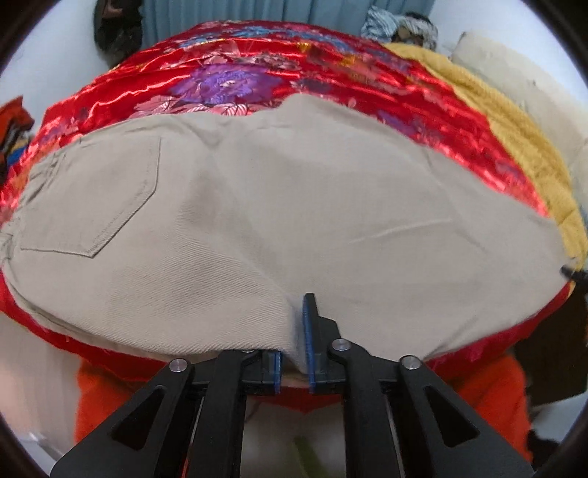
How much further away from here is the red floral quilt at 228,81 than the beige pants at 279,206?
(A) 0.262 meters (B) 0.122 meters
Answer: B
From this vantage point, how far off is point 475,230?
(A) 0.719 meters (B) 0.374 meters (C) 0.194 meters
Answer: C
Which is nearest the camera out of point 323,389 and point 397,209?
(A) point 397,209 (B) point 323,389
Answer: B
